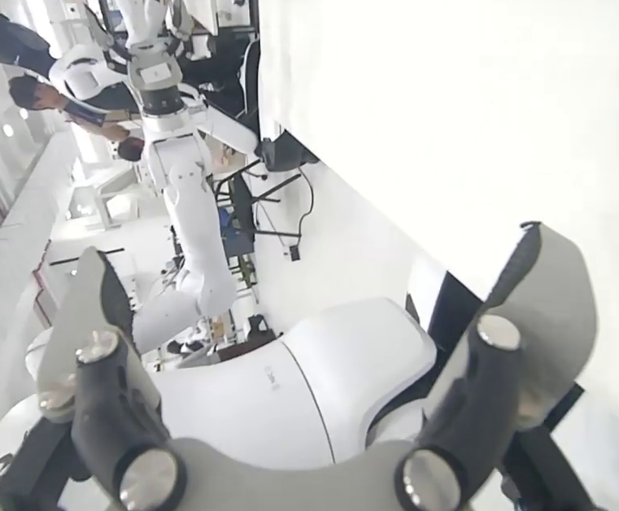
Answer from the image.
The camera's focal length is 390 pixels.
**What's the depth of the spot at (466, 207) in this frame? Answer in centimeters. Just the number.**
28.6

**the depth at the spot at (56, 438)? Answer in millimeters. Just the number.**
79

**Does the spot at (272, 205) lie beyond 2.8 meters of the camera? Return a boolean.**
true

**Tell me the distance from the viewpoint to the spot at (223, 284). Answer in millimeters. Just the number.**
766

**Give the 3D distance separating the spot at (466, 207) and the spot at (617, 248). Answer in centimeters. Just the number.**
10.5

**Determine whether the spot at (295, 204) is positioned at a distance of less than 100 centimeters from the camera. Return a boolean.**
false

